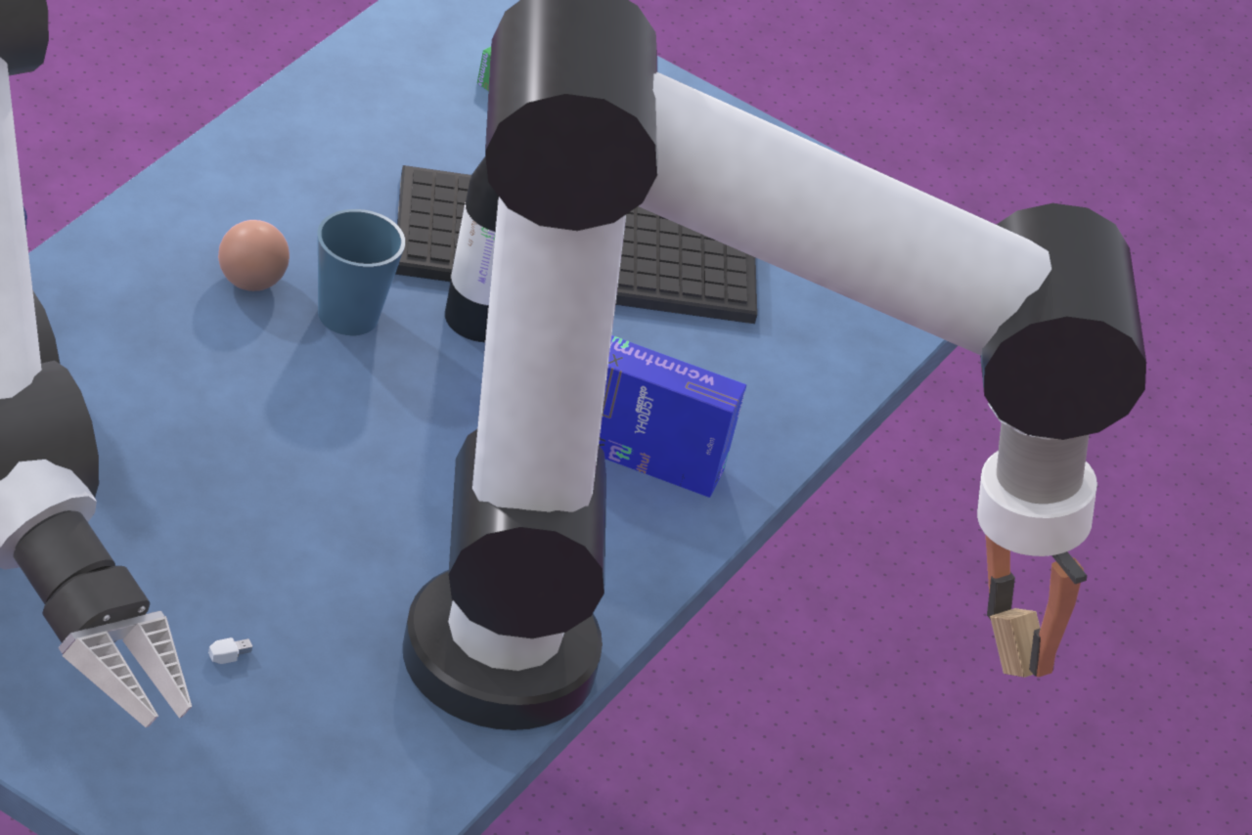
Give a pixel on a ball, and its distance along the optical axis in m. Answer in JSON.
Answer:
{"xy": [253, 255], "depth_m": 2.924}

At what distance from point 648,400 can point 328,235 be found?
0.30 meters

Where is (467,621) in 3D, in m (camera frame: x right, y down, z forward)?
(-0.114, 0.146, 2.644)

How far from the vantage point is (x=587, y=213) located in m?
2.35

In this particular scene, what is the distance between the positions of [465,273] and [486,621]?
422 mm

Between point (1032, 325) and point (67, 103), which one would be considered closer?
point (1032, 325)

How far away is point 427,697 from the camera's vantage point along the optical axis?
266.2cm

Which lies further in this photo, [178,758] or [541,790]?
[541,790]

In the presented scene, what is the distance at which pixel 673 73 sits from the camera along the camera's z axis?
10.759 ft

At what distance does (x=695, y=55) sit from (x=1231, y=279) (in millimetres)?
688

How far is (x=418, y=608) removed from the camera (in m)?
2.68

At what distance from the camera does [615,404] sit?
2851mm

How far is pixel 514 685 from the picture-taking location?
264.5 cm

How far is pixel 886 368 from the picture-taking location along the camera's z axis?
3.03 metres

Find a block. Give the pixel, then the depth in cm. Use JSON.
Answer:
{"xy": [1014, 639], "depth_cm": 267.2}

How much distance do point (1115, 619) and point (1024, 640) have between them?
115.2cm

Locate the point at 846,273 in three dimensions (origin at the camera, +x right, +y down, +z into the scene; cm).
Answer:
(14.4, -9.4, 241.2)

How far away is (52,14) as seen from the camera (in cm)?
423.8

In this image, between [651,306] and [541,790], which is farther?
[541,790]
